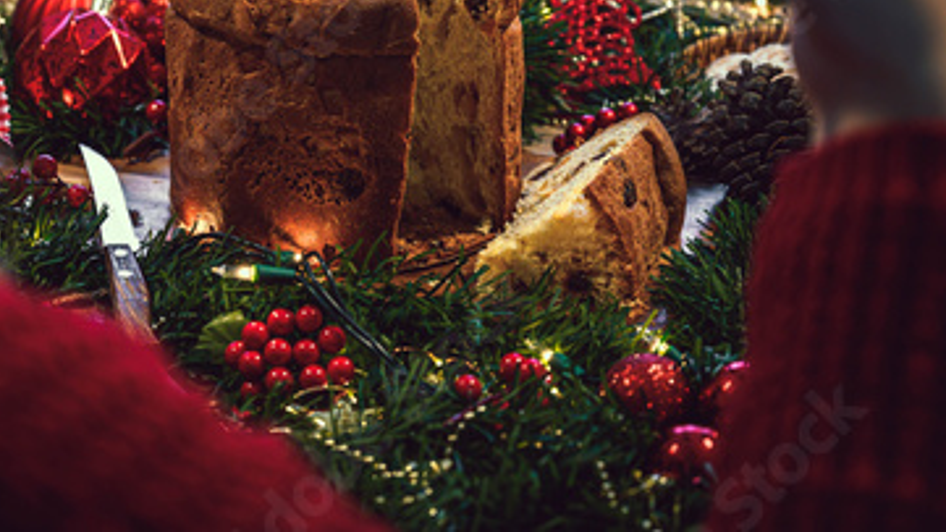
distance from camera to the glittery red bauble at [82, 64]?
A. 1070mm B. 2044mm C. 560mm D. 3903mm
A

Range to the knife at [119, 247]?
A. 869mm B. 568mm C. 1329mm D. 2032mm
A

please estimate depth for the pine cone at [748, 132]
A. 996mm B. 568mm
A

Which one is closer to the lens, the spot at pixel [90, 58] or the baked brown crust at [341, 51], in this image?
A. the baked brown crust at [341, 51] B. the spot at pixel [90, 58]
A

